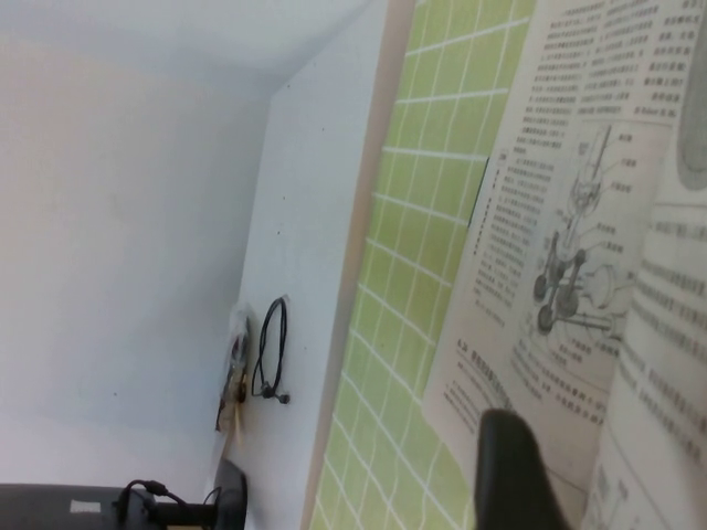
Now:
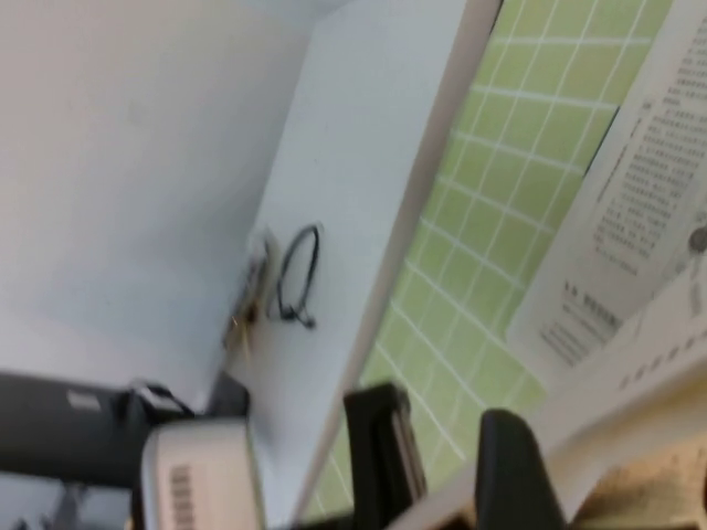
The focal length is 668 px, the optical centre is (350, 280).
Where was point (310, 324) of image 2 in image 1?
[286, 399]
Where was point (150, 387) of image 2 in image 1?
[146, 484]
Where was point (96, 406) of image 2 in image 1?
[97, 511]
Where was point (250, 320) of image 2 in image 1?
[240, 400]
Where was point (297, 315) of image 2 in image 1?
[274, 391]
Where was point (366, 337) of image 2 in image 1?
[329, 407]
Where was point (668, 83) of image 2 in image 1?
[517, 132]
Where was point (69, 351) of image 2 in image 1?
[77, 453]
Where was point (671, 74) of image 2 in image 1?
[516, 122]
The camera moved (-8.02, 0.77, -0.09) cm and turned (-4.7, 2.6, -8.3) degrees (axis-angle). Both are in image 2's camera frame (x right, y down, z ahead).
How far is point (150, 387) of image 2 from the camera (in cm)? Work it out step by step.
Match in image 1: (146, 484)
Lens distortion: small
With the camera's turn undone = (146, 484) rotated by (4.7, -2.6, 8.3) degrees = (93, 395)
Disparity in x = 93 − 150 = -57 px
Pixels from centre = 93 − 350 = -257 px
Depth = (focal length × move right − pixels from centre × move ahead) ÷ disparity = (668 × (-8.02) − (-257) × (-0.09)) ÷ (-57) = (-5357.36 − 23.13) ÷ (-57) = -5380.49 ÷ (-57) = 94.4 cm
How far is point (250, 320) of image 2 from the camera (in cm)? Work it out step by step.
Match in image 1: (240, 400)
Lens distortion: small
With the camera's turn undone = (240, 400) rotated by (4.7, -2.6, 8.3) degrees = (198, 326)
Disparity in x = 198 − 250 = -52 px
Pixels from centre = 198 − 350 = -152 px
Depth = (focal length × move right − pixels from centre × move ahead) ÷ disparity = (668 × (-8.02) − (-152) × (-0.09)) ÷ (-52) = (-5357.36 − 13.68) ÷ (-52) = -5371.04 ÷ (-52) = 103.3 cm
